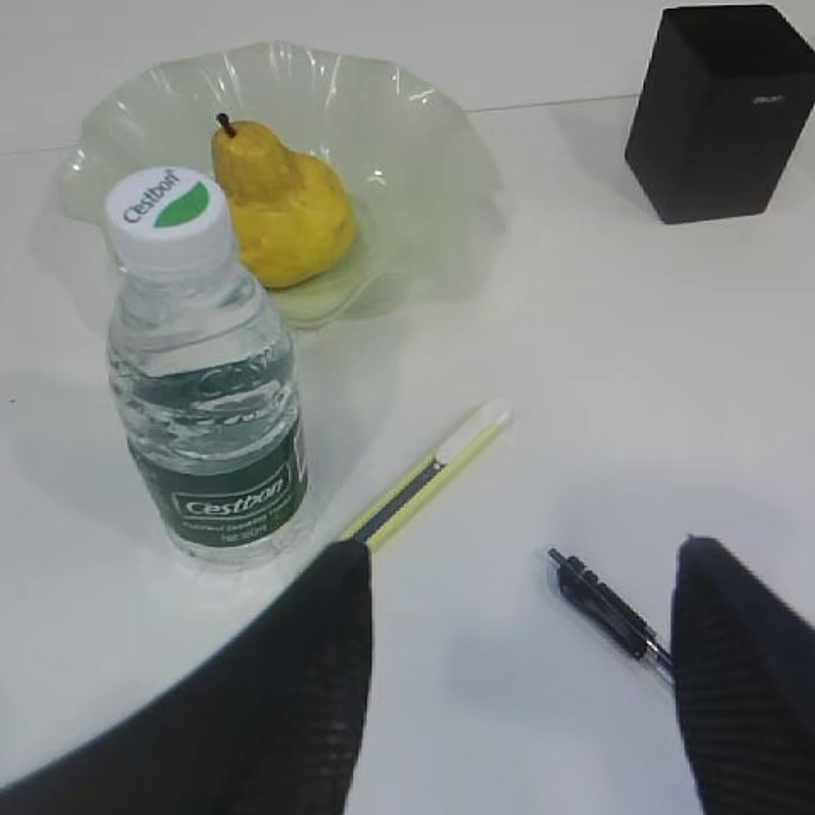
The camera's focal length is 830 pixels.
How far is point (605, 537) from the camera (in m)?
0.384
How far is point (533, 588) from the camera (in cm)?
36.5
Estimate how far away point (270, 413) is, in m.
0.285
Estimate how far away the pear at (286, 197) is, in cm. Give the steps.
Physical size: about 7.8 cm
Edges: (262, 123), (312, 277)
Size in the image = sqrt((312 - 262)^2 + (277 - 123)^2) = 162 px
Distance from the camera = focal length * physical size / size in the image = 830 * 7.8 / 162 = 40.0 cm
